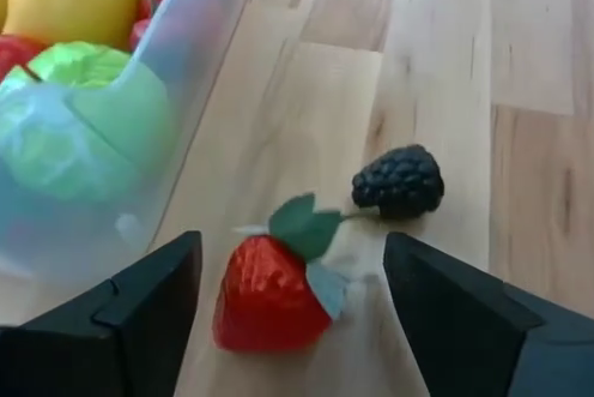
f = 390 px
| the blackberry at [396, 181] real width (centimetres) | 2.7 |
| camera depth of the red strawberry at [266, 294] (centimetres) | 9.2 |
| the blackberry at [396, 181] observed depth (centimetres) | 11.5 |
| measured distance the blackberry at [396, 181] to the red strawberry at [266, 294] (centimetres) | 5.2 |
